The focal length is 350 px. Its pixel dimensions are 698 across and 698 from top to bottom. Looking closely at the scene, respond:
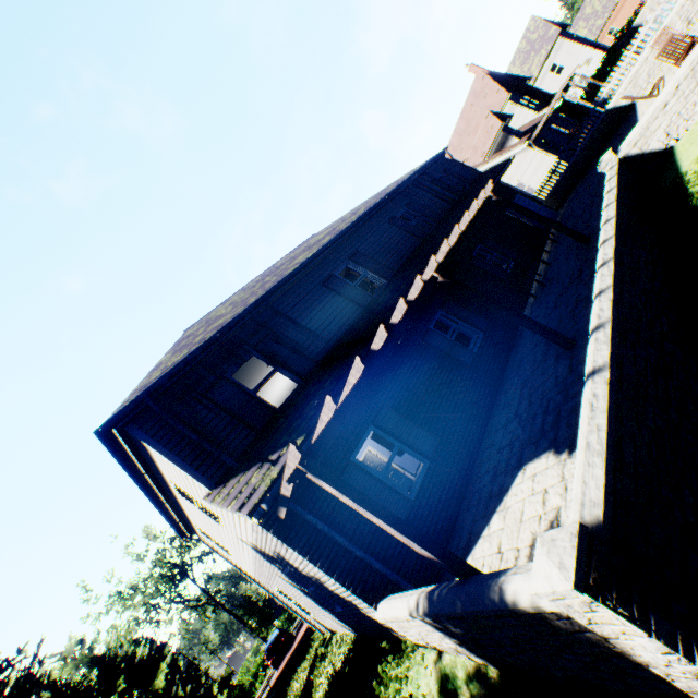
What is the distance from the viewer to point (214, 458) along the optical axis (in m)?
7.10

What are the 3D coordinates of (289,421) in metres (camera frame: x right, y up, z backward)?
(-1.24, -1.52, -7.30)

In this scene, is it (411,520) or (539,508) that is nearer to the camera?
(539,508)

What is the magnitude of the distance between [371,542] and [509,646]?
3458 millimetres

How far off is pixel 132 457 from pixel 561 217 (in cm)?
1869

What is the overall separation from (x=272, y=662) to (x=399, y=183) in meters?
29.2

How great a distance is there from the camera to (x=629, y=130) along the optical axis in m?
12.6

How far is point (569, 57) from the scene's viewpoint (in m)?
40.0

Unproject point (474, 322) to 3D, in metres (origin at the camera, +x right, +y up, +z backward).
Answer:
(4.10, 0.87, -11.37)

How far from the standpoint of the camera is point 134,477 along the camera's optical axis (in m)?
8.45

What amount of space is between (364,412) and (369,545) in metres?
2.85

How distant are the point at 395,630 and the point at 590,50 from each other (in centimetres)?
5659

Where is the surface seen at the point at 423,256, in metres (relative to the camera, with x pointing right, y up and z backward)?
(2.54, 3.13, -11.86)

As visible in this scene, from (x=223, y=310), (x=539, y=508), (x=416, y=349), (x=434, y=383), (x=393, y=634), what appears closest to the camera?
(x=539, y=508)

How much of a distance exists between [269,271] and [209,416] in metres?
10.3

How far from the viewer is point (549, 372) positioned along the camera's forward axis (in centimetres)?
711

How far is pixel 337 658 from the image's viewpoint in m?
9.83

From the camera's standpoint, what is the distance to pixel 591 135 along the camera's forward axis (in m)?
15.9

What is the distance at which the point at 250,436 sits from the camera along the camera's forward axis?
296 inches

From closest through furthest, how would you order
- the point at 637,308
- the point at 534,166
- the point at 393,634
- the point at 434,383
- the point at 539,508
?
the point at 637,308, the point at 539,508, the point at 393,634, the point at 434,383, the point at 534,166

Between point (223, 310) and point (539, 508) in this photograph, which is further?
point (223, 310)

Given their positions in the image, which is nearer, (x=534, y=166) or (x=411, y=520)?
(x=411, y=520)

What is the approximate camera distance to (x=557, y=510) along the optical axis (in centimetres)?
436
